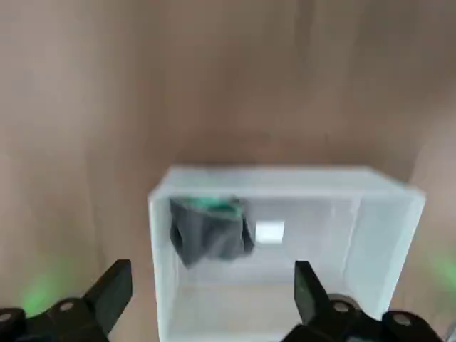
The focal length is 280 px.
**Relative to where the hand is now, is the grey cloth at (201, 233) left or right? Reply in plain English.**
Measured against the claw, the grey cloth at (201, 233) lies left.

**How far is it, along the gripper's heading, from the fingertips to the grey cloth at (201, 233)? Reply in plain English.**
The along-axis distance from the fingertips to the grey cloth at (201, 233) works out to 22.9 centimetres.

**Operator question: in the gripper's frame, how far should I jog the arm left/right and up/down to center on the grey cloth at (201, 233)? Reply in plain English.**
The sideways and vertical offset from the gripper's axis to the grey cloth at (201, 233) is 3.4 centimetres left and 6.2 centimetres down.

